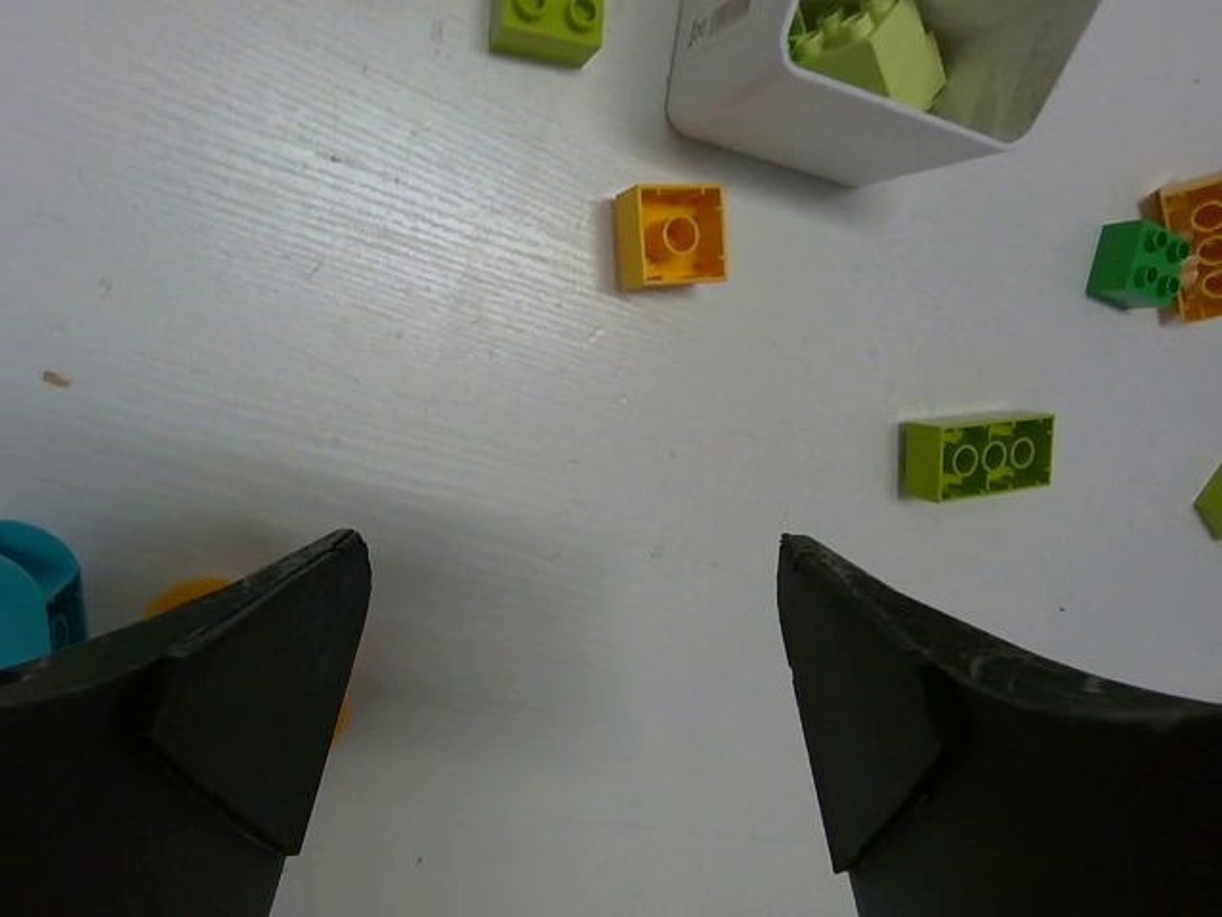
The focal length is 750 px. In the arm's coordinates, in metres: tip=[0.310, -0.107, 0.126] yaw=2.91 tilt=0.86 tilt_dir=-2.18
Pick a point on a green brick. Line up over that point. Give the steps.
Green brick: at (545, 29)
Where the gripper would land: (450, 482)
Gap right in the picture: about 0.025 m
Gap up in the picture: about 0.141 m
Picture right, in the arm's axes = (cos(yaw), sin(yaw)) = (cos(2.91), sin(2.91)) = (-0.973, 0.230)
Picture up, in the arm's axes = (-sin(yaw), cos(yaw)) = (-0.230, -0.973)
Move = gap right * picture right + gap up * picture up = 0.025 * (-0.973, 0.230) + 0.141 * (-0.230, -0.973) = (-0.057, -0.131) m
New position = tip + move = (0.310, -0.107) + (-0.057, -0.131) = (0.253, -0.238) m
Length of the move = sqrt((-0.057)^2 + (-0.131)^2) = 0.143 m
Lined up to begin with (within 0.02 m)? 0.143 >= 0.02, so no
